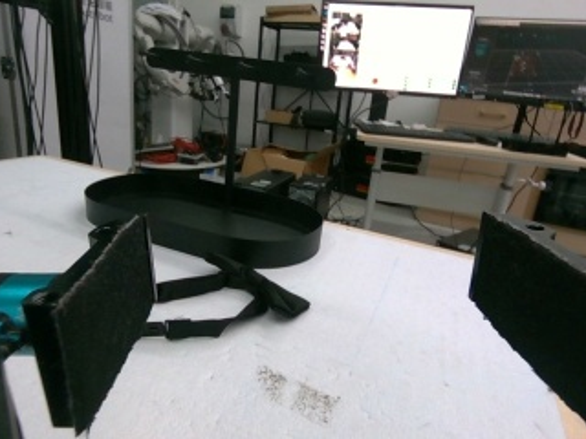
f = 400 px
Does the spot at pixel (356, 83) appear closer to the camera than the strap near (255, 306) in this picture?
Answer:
No
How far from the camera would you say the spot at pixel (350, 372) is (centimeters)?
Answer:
26.0 centimeters
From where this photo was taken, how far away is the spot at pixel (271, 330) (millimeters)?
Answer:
292 millimeters
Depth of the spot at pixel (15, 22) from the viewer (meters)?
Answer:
1.197 meters
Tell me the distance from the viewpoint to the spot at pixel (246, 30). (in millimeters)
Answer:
3472 millimeters
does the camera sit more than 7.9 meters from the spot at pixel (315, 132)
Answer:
No
